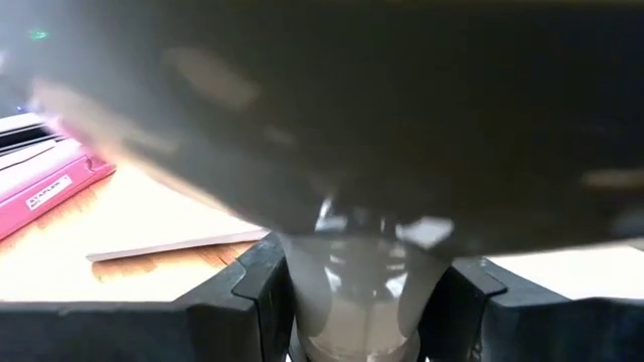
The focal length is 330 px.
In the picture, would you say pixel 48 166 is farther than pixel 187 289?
Yes

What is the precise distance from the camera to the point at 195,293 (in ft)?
0.201

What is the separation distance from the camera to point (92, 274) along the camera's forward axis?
0.672ft

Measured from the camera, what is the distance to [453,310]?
0.237ft

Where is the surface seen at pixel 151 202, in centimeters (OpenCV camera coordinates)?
(-13.6, 1.8, 26.2)

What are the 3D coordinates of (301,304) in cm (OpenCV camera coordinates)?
(-0.4, 2.8, 7.4)

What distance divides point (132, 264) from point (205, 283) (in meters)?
0.180

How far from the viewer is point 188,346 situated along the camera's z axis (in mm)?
36

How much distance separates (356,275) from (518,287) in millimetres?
30

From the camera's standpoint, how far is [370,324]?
0.231 ft

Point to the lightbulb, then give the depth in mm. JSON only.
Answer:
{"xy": [358, 282], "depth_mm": 66}

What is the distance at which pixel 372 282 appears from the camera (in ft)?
0.214

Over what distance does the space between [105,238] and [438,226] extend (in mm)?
249

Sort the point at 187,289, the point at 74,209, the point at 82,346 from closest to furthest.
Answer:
the point at 82,346
the point at 187,289
the point at 74,209

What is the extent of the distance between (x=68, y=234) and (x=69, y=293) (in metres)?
0.062

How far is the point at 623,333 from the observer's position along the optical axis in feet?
0.117

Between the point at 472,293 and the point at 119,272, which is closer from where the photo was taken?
the point at 472,293

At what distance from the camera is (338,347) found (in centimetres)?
7.5
